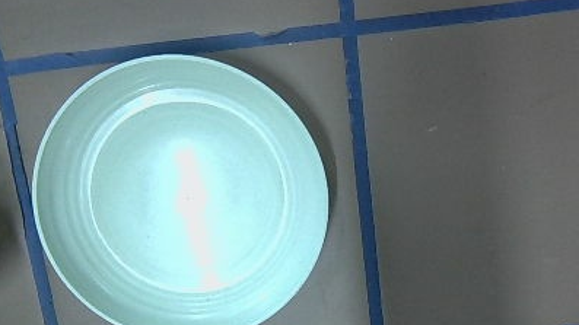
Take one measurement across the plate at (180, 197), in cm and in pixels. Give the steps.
Actual size ≈ 19.8 cm
Edge pixels: (32, 199), (328, 199)
Size in the image = 328 − 32 = 296 px
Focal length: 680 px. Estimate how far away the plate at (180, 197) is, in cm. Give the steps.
Distance from the camera = focal length × actual size / size in the image = 680 × 19.8 / 296 = 45.5 cm
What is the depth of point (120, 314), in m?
0.478
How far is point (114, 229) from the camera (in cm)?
47.9
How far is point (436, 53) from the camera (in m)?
0.459
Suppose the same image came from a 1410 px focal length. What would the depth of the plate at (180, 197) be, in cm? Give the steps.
Distance from the camera = focal length × actual size / size in the image = 1410 × 19.8 / 296 = 94.3 cm
